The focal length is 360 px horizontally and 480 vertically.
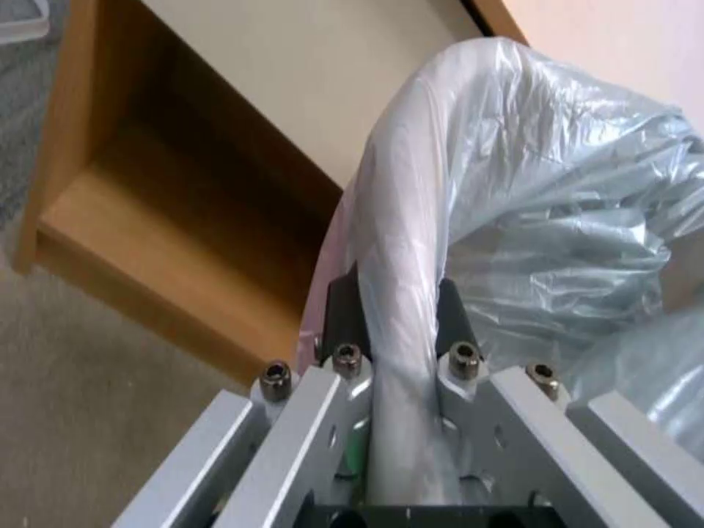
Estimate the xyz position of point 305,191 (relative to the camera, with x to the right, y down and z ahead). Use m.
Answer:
(-0.087, -0.100, 0.661)

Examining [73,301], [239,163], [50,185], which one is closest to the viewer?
[50,185]

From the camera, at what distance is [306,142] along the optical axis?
0.983ft

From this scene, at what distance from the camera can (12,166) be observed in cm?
42.7

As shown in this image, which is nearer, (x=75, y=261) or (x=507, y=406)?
(x=507, y=406)

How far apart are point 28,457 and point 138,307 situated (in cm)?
14.3

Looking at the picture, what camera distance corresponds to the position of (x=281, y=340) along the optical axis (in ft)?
1.582

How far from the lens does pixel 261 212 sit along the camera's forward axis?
58.2cm

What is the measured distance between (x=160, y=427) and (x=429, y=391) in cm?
39.9

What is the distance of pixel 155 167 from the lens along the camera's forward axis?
1.556 feet

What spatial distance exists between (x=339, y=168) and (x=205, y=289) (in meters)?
0.228

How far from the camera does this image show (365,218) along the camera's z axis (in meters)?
0.121

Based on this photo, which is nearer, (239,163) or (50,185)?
(50,185)

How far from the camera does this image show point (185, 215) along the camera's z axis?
471mm

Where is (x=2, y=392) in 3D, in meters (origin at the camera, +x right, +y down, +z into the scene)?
(-0.320, 0.089, 0.323)

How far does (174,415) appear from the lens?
1.357ft

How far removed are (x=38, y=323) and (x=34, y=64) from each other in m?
0.328

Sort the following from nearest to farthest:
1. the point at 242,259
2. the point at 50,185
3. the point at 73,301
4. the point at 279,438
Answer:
the point at 279,438 < the point at 50,185 < the point at 73,301 < the point at 242,259

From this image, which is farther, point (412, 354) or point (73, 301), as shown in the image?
point (73, 301)

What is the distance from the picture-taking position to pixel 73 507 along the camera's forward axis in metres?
0.318

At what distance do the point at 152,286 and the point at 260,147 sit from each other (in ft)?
0.957

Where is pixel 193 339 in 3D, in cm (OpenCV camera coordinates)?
(-19.5, 7.0, 43.9)

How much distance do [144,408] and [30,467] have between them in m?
0.099
